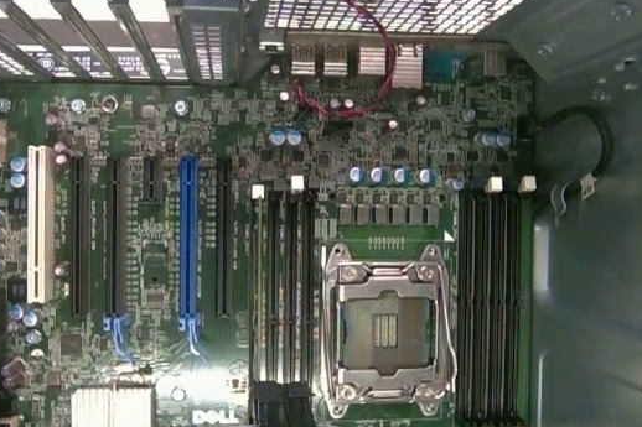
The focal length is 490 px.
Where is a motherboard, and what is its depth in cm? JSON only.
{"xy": [197, 244], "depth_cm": 28.4}
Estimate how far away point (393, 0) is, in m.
0.213
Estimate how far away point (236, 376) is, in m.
0.286
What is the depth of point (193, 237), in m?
0.275
